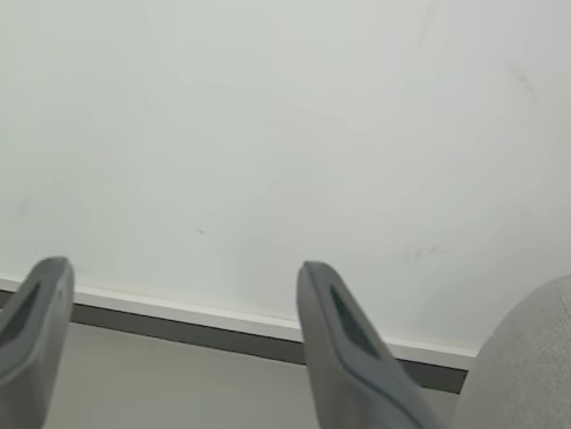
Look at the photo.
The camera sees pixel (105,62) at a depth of 70.4 cm.
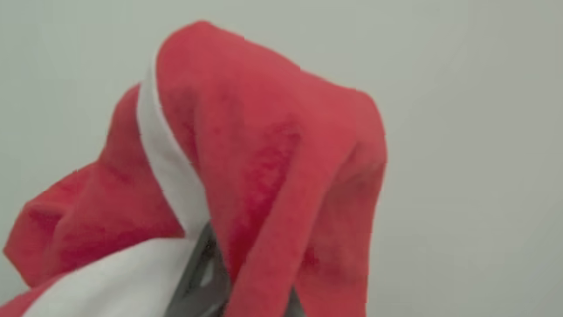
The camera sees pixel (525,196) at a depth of 68.8 cm.
